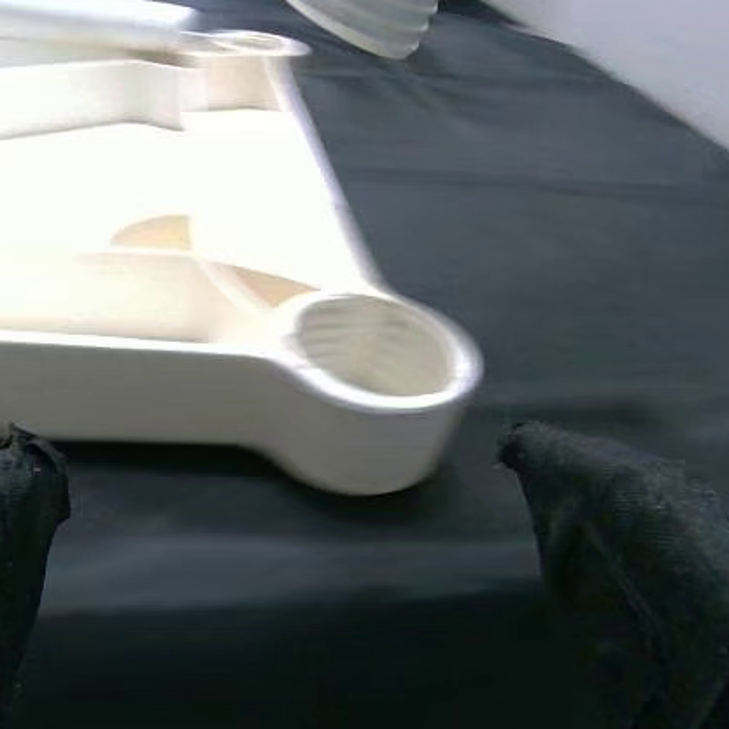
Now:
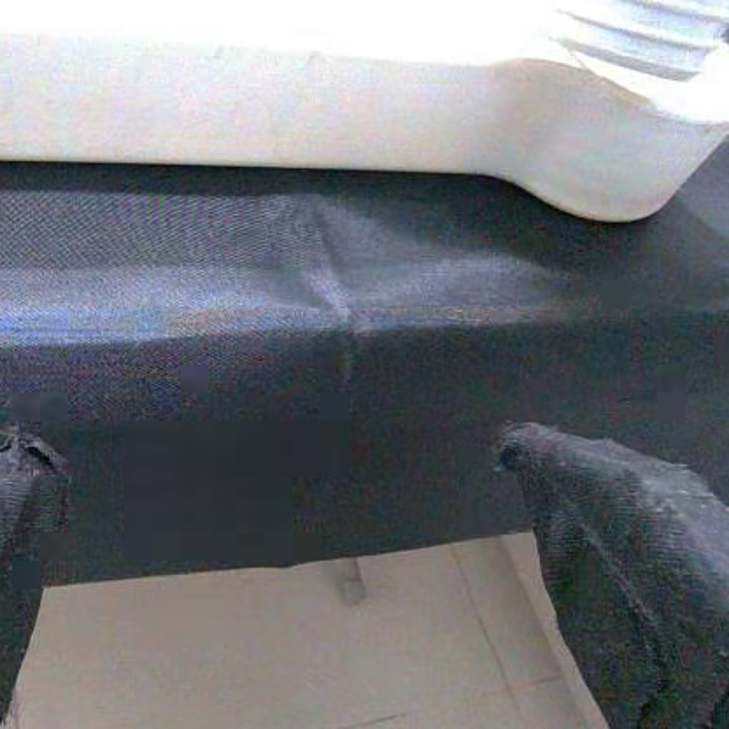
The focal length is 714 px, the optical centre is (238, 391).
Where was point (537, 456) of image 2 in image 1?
on the gripper
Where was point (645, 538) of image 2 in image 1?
on the gripper
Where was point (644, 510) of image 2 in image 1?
on the gripper
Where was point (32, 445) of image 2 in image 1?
on the gripper
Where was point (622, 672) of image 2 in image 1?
on the gripper
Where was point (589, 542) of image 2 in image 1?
on the gripper
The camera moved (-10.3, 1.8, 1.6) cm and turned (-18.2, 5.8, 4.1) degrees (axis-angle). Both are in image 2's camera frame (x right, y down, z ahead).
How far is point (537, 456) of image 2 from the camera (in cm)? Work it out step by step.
Same point in image 1: it moves with the camera, so can't triangulate
Depth by eye ~ 9.9 cm
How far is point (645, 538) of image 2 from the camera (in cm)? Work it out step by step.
Same point in image 1: it moves with the camera, so can't triangulate
Depth by eye ~ 7.5 cm
